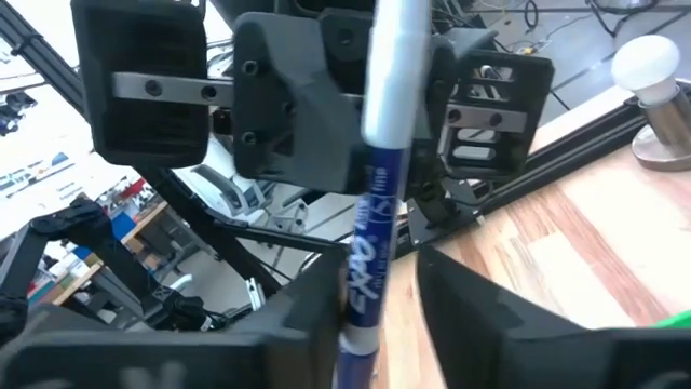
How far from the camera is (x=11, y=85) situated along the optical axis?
3629 millimetres

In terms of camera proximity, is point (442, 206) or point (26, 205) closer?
point (442, 206)

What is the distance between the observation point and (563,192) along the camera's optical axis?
0.499 meters

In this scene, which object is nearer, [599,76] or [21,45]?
[21,45]

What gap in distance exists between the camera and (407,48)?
0.228 feet

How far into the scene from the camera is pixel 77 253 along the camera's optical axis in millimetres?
2926

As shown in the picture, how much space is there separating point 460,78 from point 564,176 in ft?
1.522

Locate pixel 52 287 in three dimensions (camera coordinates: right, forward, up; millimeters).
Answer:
(-2330, 2727, -721)

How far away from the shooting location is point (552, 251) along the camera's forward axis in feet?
1.415

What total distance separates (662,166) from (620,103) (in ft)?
0.647

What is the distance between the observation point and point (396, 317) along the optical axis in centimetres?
50.9

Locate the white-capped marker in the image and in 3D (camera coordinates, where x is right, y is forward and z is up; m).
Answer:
(371, 216), at (0.006, 0.080, -0.005)

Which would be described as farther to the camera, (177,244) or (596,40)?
(177,244)

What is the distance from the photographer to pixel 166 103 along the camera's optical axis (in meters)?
0.137

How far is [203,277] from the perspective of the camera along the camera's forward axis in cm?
377.7

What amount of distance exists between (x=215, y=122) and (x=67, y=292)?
3507mm

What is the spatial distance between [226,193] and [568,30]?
351.2cm

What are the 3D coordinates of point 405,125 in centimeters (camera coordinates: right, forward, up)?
(1.2, 7.4, 1.5)
